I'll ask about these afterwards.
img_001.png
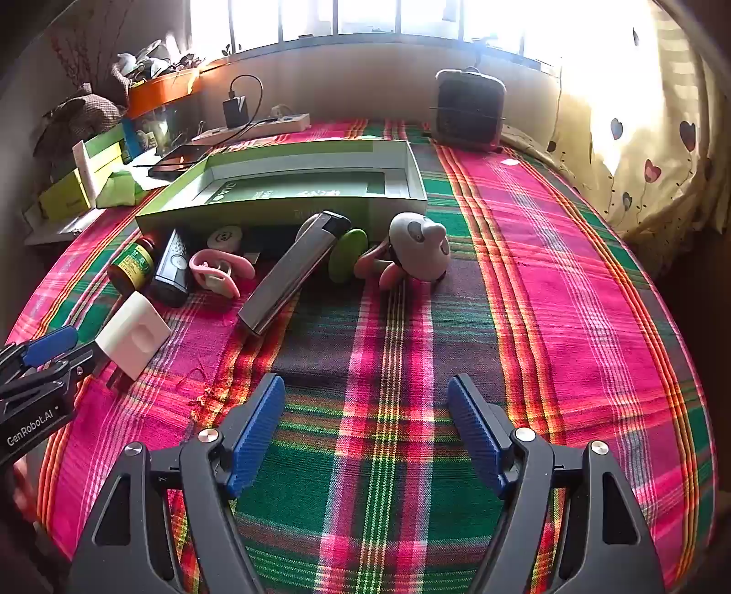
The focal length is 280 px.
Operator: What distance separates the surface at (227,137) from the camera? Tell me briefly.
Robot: It's roughly 17.5 inches from the lens.
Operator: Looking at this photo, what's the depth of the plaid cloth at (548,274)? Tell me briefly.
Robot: The camera is 6.9 inches from the plaid cloth at (548,274).
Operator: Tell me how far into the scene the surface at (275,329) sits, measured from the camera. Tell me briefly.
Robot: The depth is 5.7 inches.
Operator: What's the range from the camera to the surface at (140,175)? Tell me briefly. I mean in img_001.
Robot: Somewhere near 10.9 inches.
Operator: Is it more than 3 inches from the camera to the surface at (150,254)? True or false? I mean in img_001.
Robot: True.
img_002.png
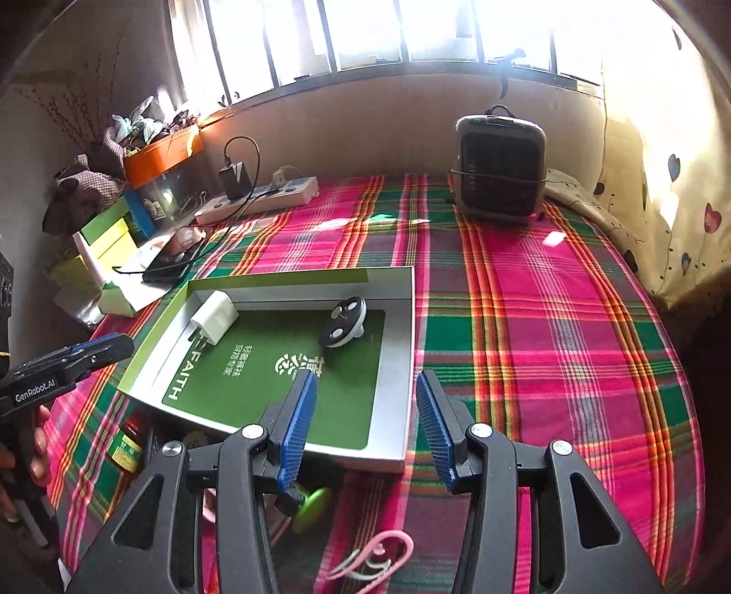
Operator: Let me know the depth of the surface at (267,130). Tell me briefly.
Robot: The camera is 20.1 inches from the surface at (267,130).
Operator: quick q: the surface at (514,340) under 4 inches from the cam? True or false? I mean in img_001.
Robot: False.
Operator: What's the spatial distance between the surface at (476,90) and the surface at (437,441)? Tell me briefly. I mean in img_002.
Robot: Looks like 21.1 inches.
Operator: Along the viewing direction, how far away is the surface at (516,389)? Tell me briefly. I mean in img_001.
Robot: Depth: 4.7 inches.
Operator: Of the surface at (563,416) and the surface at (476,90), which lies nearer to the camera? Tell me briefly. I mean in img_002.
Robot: Looks like the surface at (563,416).
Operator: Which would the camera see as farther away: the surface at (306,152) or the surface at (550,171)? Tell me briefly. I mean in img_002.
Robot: I'd go with the surface at (306,152).
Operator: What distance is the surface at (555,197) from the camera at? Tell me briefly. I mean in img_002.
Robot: I'd say 13.7 inches.
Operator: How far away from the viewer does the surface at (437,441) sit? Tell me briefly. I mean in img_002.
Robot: Somewhere near 3.2 inches.
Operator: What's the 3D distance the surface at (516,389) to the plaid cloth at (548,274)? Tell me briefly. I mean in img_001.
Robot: Somewhere around 4.1 inches.
